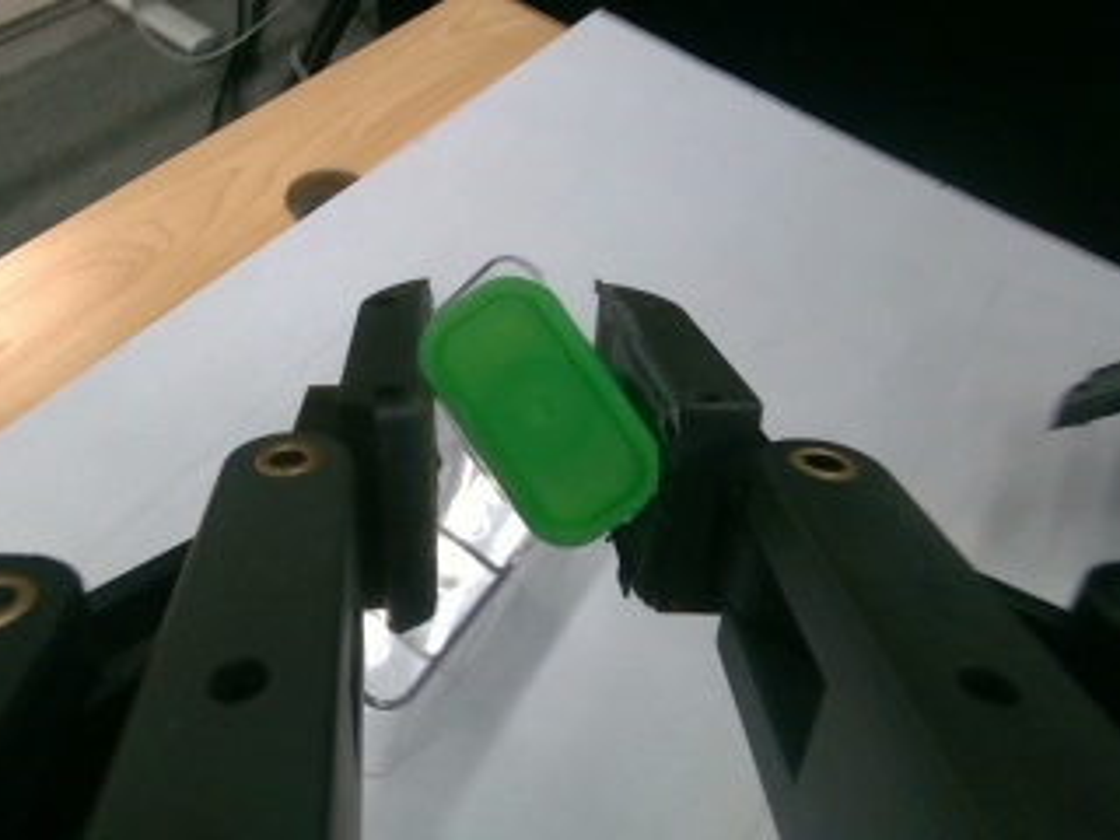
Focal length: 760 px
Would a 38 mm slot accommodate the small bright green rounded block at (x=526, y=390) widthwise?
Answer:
Yes.
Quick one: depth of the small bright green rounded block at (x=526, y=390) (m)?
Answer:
0.087
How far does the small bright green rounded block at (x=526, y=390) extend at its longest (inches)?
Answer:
1.2
